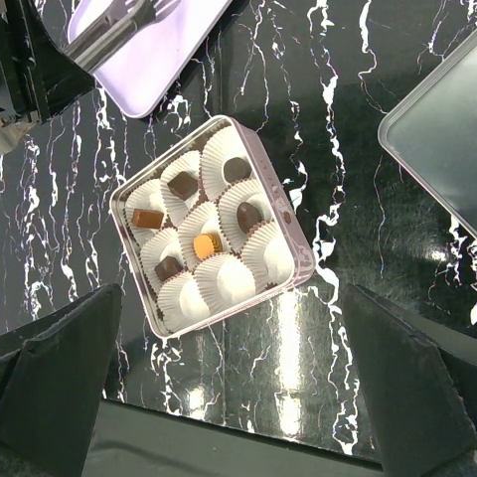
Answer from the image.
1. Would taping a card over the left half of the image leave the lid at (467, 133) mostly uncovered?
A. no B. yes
B.
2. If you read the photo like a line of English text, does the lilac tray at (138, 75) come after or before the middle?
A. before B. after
A.
